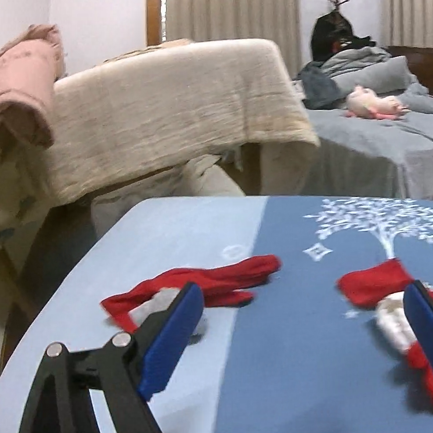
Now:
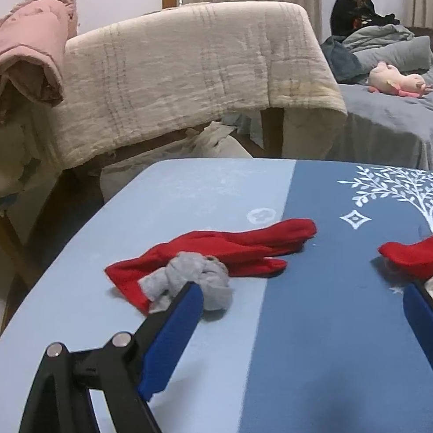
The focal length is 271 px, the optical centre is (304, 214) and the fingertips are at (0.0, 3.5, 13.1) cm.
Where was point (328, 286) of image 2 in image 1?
[290, 313]
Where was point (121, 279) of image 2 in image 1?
[114, 311]
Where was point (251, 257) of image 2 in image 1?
[223, 290]
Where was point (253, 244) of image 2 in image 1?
[224, 278]
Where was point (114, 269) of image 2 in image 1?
[108, 302]
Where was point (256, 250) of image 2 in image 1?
[227, 283]
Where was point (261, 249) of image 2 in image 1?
[231, 283]
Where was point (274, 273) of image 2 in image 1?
[243, 303]
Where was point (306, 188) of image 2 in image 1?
[275, 224]
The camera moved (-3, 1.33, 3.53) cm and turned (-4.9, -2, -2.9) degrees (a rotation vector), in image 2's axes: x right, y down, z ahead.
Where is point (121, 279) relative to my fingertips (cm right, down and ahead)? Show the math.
Match in image 1: (114, 311)
Lens distortion: too large to triangulate
Estimated depth ~ 19.2 cm
Right of the camera ~ -16.0 cm
Down from the camera ~ 5.7 cm
Offset = (right, down, depth) - fingertips = (-16.0, 5.7, 19.2) - (0.0, 3.5, 13.1) = (-16.0, 2.2, 6.1) cm
Would the fingertips close on that exact spot? no
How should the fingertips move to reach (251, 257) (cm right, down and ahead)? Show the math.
Match in image 1: (223, 290)
Lens distortion: too large to triangulate
Estimated depth ~ 22.7 cm
Right of the camera = (x - centre x) * depth / focal length = (251 - 304) * 22.7 / 271 = -4.4 cm
Down from the camera = (y - centre y) * depth / focal length = (257 - 214) * 22.7 / 271 = 3.6 cm
Offset = (right, down, depth) - fingertips = (-4.4, 3.6, 22.7) - (0.0, 3.5, 13.1) = (-4.4, 0.1, 9.6) cm
Would the fingertips close on that exact spot? no
